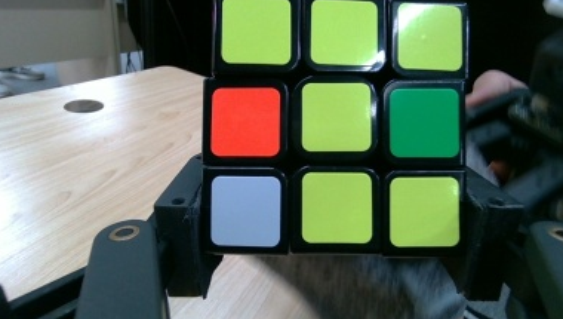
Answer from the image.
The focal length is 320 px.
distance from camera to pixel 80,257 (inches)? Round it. approximately 9 in
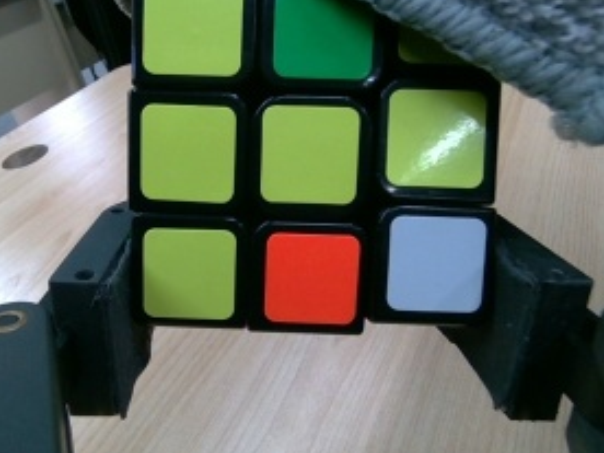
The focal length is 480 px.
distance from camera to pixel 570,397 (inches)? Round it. approximately 3 in
